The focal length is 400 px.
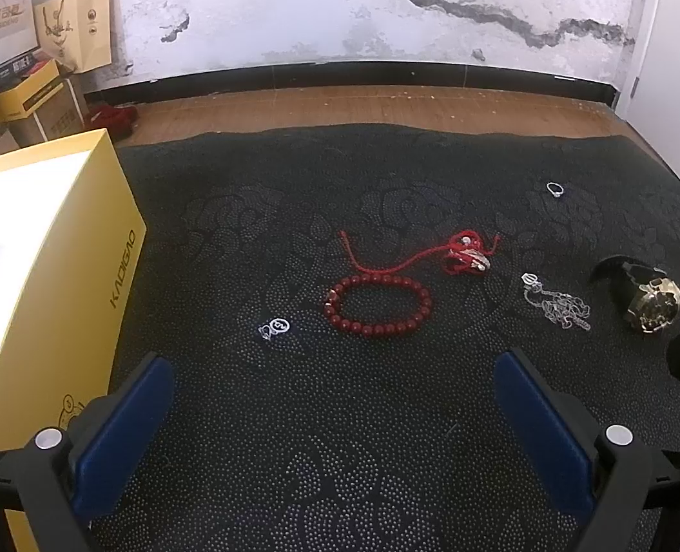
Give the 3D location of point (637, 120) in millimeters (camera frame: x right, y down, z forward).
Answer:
(1361, -662, 1313)

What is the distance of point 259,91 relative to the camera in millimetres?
1470

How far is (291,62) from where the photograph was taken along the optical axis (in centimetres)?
139.9

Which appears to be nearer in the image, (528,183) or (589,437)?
(589,437)

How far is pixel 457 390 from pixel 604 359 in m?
0.123

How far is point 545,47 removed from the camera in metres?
1.321

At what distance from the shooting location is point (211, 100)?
4.701 feet

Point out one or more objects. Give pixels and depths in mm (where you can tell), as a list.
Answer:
- small silver charm (275, 328): 270 mm
- red cord (419, 253)
- dark cloth (329, 501): 198 mm

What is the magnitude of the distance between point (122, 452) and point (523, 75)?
5.993 ft

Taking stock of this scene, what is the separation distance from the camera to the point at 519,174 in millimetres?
381

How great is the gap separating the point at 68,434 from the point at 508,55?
178.3 centimetres

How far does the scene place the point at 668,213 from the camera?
346 mm

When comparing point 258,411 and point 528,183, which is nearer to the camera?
point 258,411

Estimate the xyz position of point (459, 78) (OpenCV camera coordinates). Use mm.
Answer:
(504, -812, 1447)

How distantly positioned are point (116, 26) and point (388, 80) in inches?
45.94

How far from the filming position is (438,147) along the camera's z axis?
0.410m

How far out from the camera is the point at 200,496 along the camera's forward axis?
19.6 centimetres

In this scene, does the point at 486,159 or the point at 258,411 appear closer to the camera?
the point at 258,411
